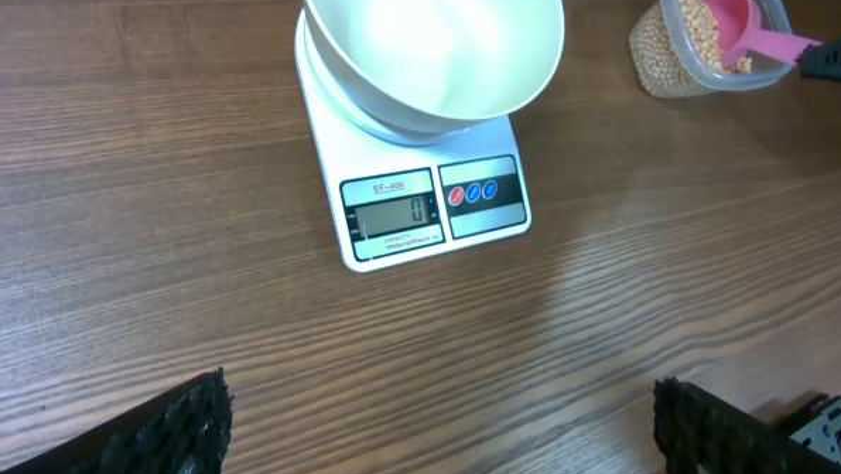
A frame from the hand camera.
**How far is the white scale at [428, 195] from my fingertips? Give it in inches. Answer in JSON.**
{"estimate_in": 9.5}

